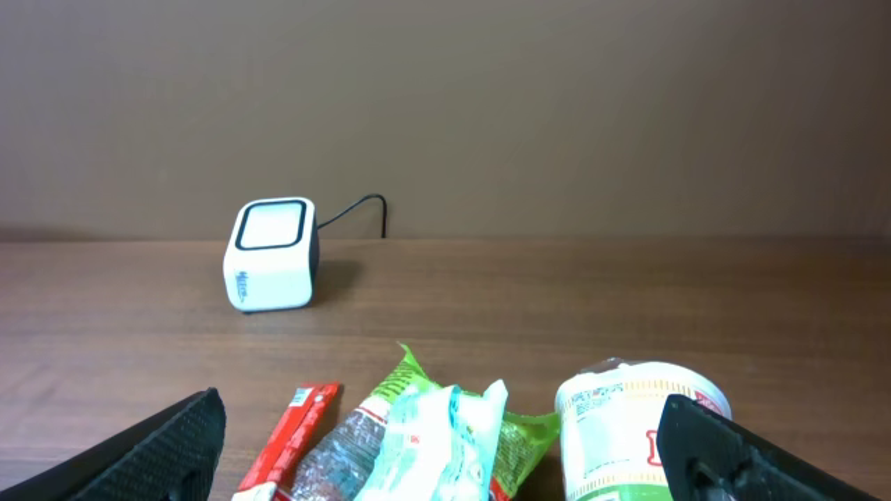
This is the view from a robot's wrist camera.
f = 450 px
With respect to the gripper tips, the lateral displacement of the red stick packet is 10.1 cm to the left.
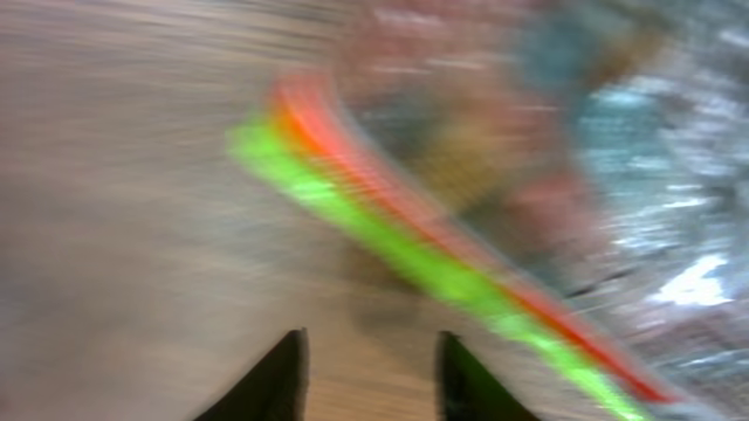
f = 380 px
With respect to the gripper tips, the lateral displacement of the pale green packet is 2.3 cm to the right.
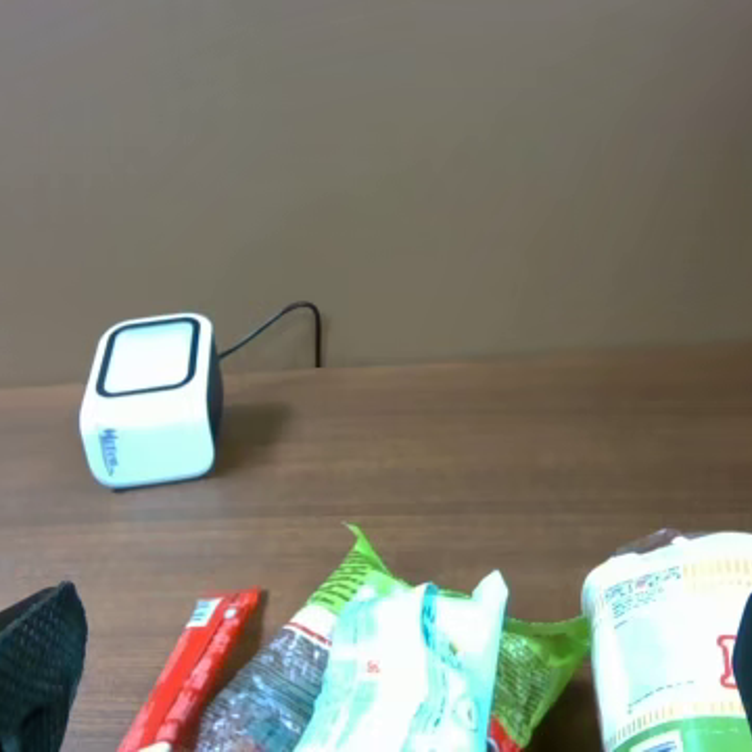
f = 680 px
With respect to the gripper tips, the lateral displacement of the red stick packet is 9.8 cm to the left.
